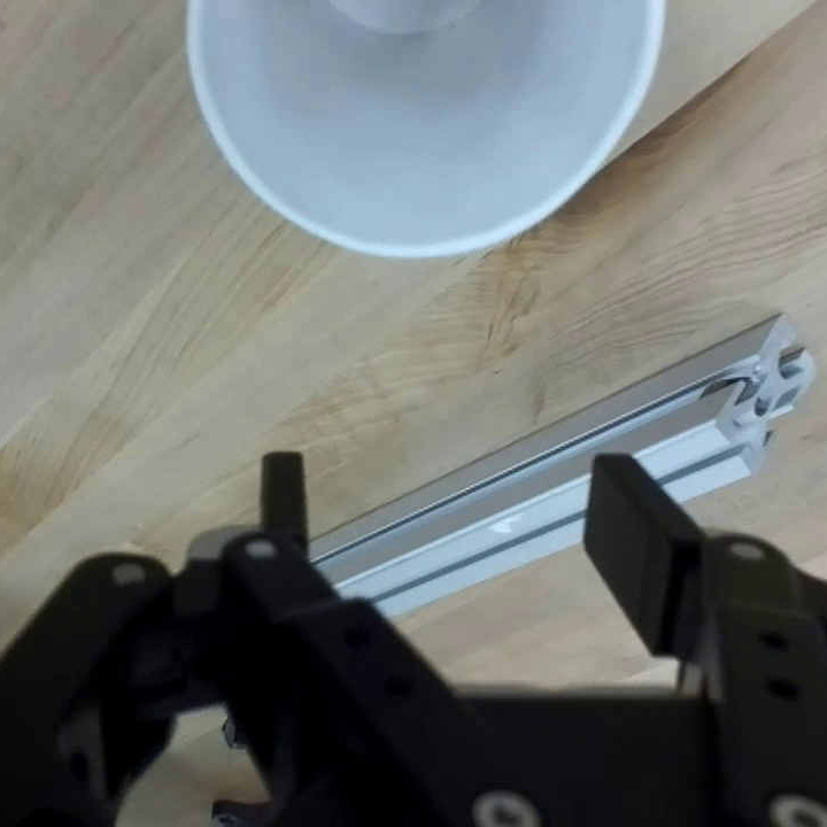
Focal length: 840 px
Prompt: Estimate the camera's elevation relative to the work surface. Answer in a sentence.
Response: The camera is 27.2 centimetres above the work surface.

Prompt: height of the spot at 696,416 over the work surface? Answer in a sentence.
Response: Measured up from the work surface, the spot at 696,416 is at 3.0 centimetres.

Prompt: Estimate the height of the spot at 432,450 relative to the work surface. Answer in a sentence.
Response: Measured up from the work surface, the spot at 432,450 is at 0.0 centimetres.

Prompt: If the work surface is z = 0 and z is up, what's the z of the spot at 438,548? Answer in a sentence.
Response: Measured up from the work surface, the spot at 438,548 is at 3.1 centimetres.

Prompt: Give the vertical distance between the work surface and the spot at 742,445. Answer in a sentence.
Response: Relative to the work surface, the height of the spot at 742,445 is 3.2 centimetres.

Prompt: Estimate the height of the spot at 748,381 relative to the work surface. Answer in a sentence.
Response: Measured up from the work surface, the spot at 748,381 is at 1.7 centimetres.

